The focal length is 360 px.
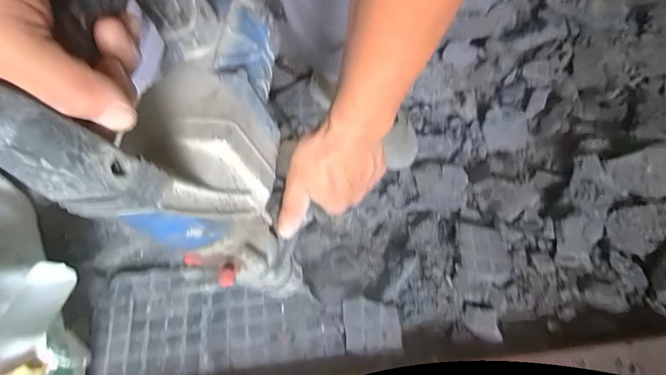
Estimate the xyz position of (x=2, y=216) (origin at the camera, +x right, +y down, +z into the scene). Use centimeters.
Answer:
(-55.9, 5.0, 60.8)

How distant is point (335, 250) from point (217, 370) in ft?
0.802

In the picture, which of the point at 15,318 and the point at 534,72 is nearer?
the point at 15,318

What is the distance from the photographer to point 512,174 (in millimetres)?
657

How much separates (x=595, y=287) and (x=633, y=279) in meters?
0.058

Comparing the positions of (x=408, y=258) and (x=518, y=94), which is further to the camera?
(x=518, y=94)

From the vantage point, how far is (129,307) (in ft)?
1.824

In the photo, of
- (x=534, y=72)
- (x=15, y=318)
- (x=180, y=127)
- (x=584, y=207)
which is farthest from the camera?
(x=534, y=72)

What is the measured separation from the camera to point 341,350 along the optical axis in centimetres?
52.2

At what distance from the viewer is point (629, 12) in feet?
2.532

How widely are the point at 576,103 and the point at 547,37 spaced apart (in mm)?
192

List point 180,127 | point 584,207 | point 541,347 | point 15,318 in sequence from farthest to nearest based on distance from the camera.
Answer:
point 584,207 > point 541,347 > point 15,318 > point 180,127

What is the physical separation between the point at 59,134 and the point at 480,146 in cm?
64.6

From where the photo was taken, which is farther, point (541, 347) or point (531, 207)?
point (531, 207)

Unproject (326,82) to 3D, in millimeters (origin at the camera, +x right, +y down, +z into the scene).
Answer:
(-11, -186, 639)

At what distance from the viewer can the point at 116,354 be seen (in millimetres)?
529

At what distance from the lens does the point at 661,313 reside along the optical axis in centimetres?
52.0

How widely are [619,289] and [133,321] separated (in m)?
0.744

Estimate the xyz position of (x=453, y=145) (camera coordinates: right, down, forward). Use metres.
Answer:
(0.222, -0.078, 0.659)

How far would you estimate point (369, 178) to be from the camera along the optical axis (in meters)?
0.361

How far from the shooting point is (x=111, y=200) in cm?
19.2

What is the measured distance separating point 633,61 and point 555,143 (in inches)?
10.83

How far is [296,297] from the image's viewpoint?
556 millimetres
